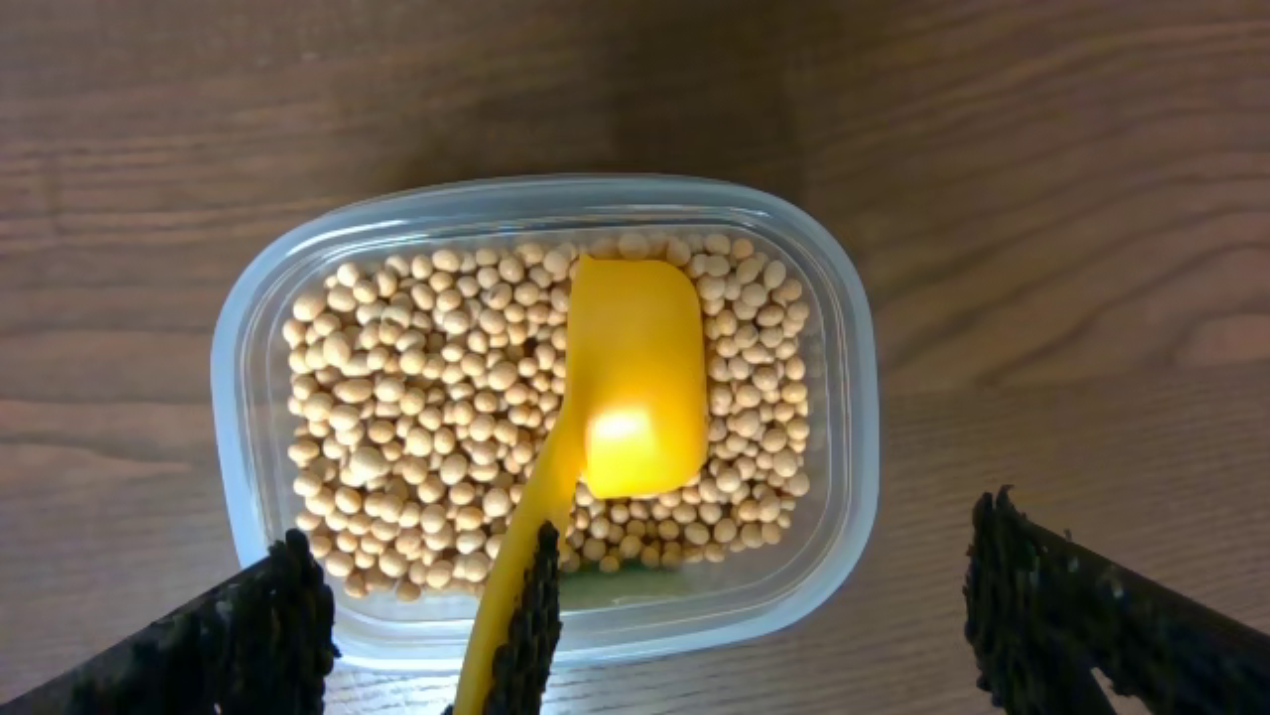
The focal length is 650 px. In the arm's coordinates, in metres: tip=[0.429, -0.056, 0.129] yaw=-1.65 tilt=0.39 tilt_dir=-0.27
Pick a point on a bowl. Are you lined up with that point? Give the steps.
Bowl: at (641, 614)
Going straight down, the gripper lands at: (611, 486)
Gap right in the image ≈ 0.009 m
Gap up in the image ≈ -0.036 m
Image right, in the arm's axes = (cos(yaw), sin(yaw)) = (cos(-1.65), sin(-1.65)) = (-0.079, -0.997)
Image up, in the arm's axes = (-sin(yaw), cos(yaw)) = (0.997, -0.079)
Move = gap right × image right + gap up × image up = 0.009 × (-0.079, -0.997) + (-0.036) × (0.997, -0.079) = (-0.037, -0.006) m
Target = tip + move = (0.429, -0.056) + (-0.037, -0.006) = (0.392, -0.062) m
Distance to move = √((-0.037)² + (-0.006)²) = 0.037 m
Lined up (within 0.02 m)? 0.037 ≥ 0.02, so no
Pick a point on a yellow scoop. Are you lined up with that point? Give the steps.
Yellow scoop: at (628, 433)
Going straight down, the gripper lands at: (611, 486)
Gap right in the image ≈ 0.004 m
Gap up in the image ≈ 0.013 m
Image right, in the arm's axes = (cos(yaw), sin(yaw)) = (cos(-1.65), sin(-1.65)) = (-0.079, -0.997)
Image up, in the arm's axes = (-sin(yaw), cos(yaw)) = (0.997, -0.079)
Move = gap right × image right + gap up × image up = 0.004 × (-0.079, -0.997) + 0.013 × (0.997, -0.079) = (0.013, -0.005) m
Target = tip + move = (0.429, -0.056) + (0.013, -0.005) = (0.442, -0.061) m
Distance to move = √(0.013² + (-0.005)²) = 0.014 m
Lined up (within 0.02 m)? 0.014 < 0.02, so yes
